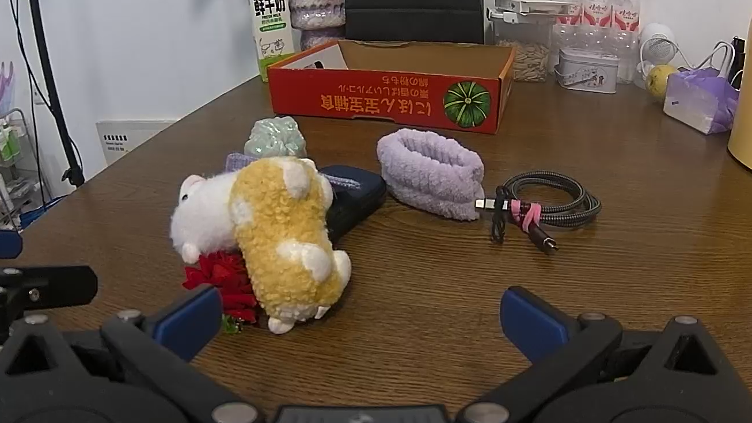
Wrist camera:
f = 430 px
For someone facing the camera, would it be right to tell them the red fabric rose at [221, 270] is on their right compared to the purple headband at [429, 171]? Yes.
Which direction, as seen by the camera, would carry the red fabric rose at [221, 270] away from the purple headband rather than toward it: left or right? Left.
